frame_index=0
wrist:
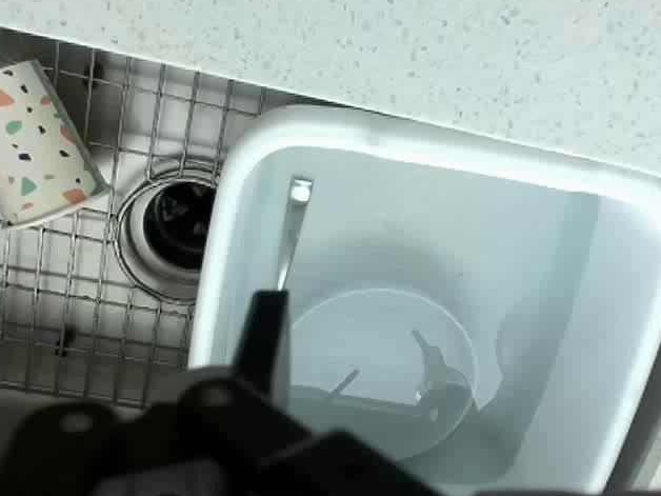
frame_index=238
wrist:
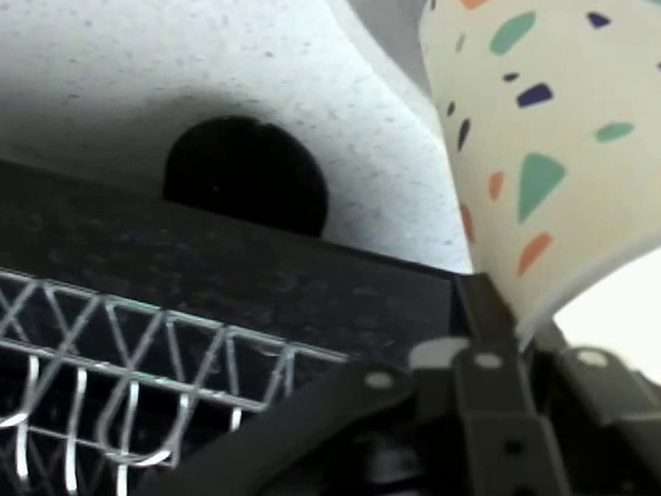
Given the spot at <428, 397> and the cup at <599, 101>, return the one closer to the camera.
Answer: The spot at <428, 397> is nearer the lens.
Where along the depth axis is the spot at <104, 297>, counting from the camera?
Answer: About 312mm from the camera.
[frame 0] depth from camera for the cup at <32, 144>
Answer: The camera is 566mm from the cup at <32, 144>.
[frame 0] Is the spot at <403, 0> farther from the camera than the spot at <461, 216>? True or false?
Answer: false
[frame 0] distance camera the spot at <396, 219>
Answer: The spot at <396, 219> sits about 645mm away.
